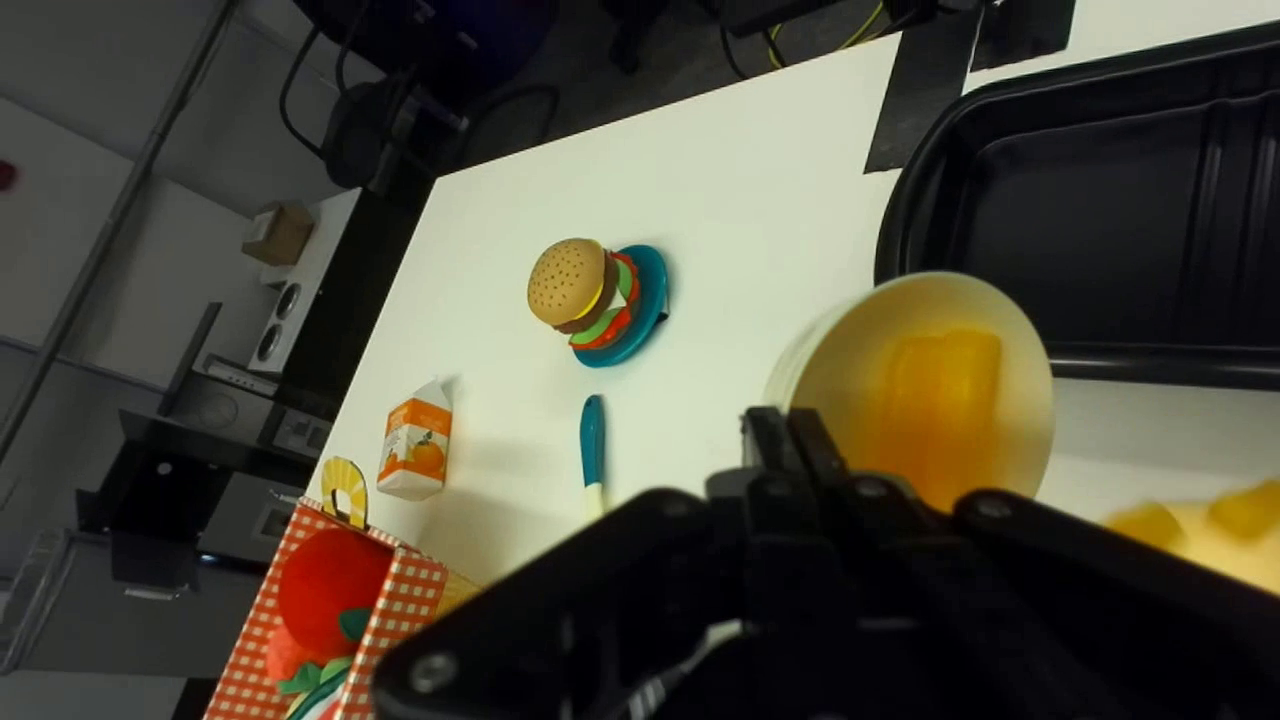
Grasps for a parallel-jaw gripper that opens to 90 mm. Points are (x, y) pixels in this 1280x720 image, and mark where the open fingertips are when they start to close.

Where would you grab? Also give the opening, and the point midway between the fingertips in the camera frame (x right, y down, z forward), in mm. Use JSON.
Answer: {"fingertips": [[566, 348], [608, 242]], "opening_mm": 84, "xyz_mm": [-39, -48, 522]}

